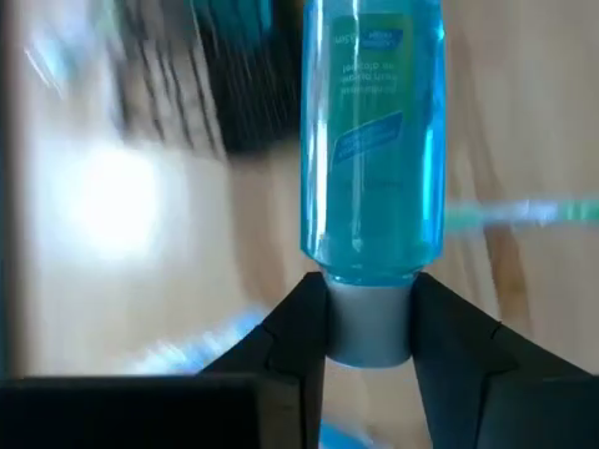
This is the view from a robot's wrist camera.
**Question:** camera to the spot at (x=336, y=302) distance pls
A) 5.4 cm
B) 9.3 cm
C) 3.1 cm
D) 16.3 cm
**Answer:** B)

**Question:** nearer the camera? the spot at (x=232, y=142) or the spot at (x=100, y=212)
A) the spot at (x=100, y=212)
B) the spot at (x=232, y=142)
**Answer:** B)

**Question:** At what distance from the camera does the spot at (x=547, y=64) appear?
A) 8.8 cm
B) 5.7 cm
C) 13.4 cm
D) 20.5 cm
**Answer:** D)

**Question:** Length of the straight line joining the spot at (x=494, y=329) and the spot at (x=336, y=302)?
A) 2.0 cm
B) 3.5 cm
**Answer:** B)

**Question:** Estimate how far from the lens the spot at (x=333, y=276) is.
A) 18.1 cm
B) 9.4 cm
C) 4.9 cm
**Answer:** B)

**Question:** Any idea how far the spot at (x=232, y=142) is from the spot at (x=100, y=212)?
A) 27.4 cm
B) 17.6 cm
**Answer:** B)

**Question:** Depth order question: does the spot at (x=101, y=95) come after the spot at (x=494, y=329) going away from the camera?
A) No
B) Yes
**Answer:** B)

